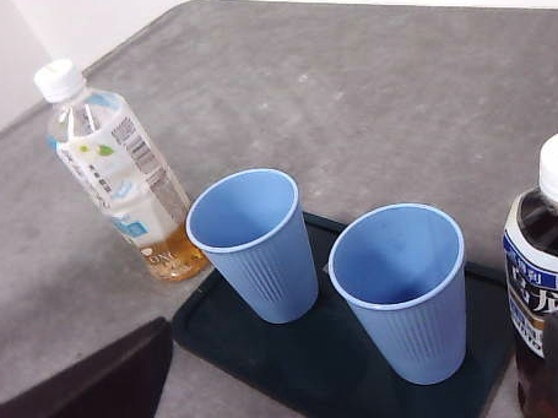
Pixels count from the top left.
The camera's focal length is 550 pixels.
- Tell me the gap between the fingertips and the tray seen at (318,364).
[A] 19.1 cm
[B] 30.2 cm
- [B] 30.2 cm
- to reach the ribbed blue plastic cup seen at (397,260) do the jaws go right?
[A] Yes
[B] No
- [A] Yes
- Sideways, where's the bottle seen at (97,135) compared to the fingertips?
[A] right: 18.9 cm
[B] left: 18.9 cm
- [B] left: 18.9 cm
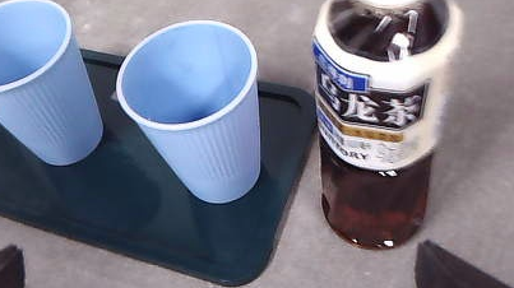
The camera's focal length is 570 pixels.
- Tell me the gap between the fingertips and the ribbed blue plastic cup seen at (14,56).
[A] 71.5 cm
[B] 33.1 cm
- [B] 33.1 cm
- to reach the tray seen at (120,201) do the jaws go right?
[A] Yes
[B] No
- [B] No
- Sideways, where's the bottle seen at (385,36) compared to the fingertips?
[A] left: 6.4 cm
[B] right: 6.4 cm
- [B] right: 6.4 cm
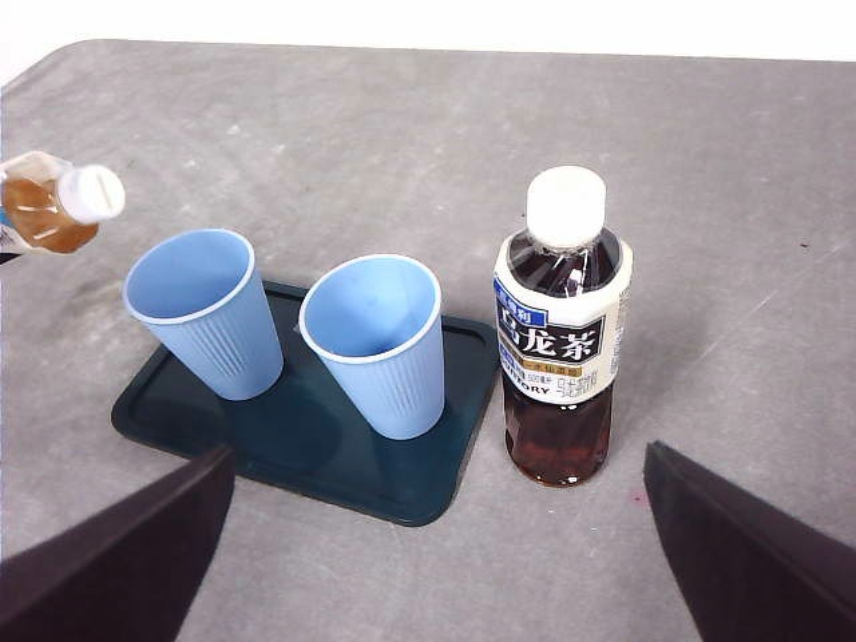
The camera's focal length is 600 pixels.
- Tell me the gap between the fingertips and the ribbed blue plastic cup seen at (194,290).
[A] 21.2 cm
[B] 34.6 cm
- [B] 34.6 cm
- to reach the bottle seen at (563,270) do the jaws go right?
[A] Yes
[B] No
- [A] Yes
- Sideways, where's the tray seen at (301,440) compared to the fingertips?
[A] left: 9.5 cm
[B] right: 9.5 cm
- [A] left: 9.5 cm
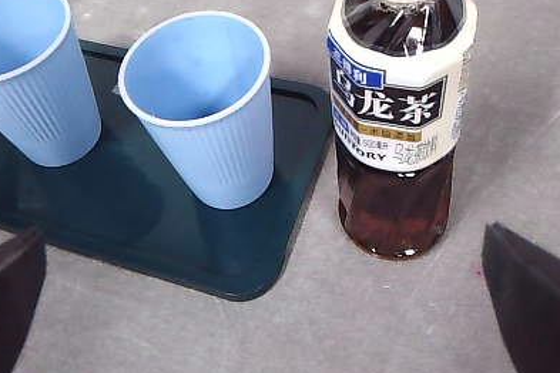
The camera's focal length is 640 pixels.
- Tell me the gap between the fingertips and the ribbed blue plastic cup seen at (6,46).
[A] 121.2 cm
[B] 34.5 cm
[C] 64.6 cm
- [B] 34.5 cm
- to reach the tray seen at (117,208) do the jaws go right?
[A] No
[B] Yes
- [A] No
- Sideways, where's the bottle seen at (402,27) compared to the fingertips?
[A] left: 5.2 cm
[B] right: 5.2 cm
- [B] right: 5.2 cm
